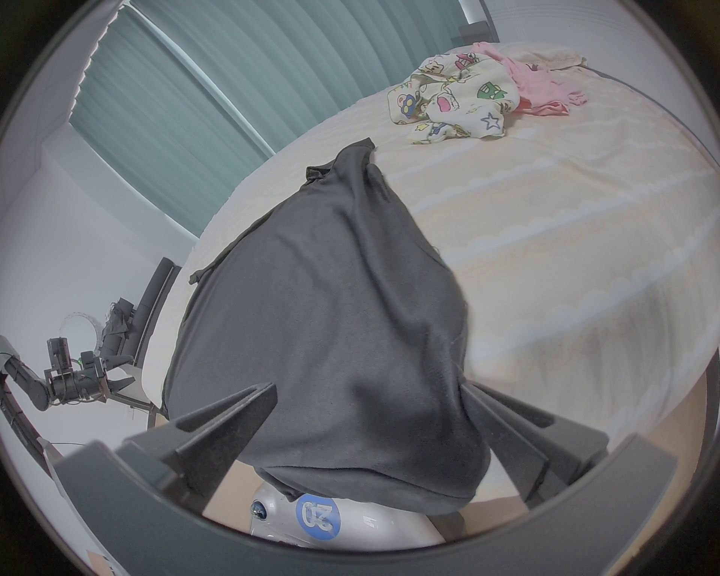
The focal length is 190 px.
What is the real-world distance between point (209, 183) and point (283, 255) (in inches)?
83.42

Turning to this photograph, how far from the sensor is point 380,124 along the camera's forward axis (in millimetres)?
393

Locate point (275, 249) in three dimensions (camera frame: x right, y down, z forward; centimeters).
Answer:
(-13.2, -6.0, 28.7)

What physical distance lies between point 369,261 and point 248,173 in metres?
1.968

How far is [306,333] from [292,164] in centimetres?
65.9

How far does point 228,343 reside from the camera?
0.229m

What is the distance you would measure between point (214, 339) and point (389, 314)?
27.5 centimetres

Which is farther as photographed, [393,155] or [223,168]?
[223,168]

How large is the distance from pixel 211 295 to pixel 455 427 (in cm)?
44.5

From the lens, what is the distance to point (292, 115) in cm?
112.4

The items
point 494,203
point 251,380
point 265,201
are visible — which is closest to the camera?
point 494,203

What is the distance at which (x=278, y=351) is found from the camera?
179 mm

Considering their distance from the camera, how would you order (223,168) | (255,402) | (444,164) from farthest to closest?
(223,168), (444,164), (255,402)

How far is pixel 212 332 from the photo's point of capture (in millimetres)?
265

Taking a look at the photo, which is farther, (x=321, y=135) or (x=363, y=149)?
(x=321, y=135)

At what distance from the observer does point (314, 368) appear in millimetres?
152

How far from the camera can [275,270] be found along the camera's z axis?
0.253 metres

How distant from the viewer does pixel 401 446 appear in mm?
95

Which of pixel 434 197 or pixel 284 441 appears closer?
pixel 284 441

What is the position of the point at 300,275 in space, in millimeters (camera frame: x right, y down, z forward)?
(-69, -15, 220)

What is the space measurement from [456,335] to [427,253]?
0.073 metres

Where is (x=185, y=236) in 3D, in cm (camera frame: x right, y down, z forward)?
(-234.9, -68.9, 201.3)

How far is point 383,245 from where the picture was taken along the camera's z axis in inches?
6.69
